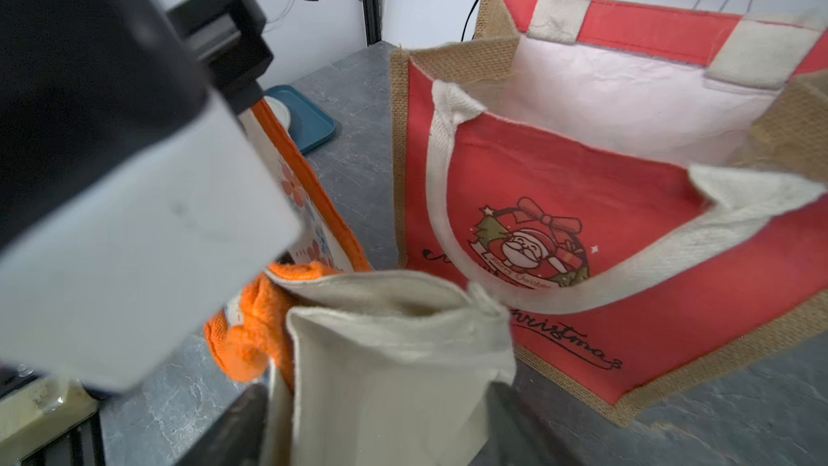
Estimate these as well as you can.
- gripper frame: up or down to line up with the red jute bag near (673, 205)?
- Up.
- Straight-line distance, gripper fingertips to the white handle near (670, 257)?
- Approximately 0.158 m.
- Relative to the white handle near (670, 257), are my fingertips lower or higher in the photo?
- Lower.
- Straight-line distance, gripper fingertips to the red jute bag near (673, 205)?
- Approximately 0.164 m.
